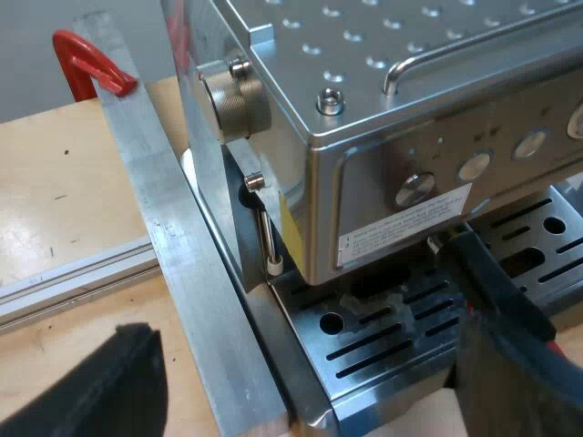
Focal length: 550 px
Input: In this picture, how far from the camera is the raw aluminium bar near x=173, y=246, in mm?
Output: approx. 480 millimetres
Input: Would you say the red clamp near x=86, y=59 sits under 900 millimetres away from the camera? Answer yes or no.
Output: yes
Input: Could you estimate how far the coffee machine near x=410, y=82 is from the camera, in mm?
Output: approx. 199 millimetres
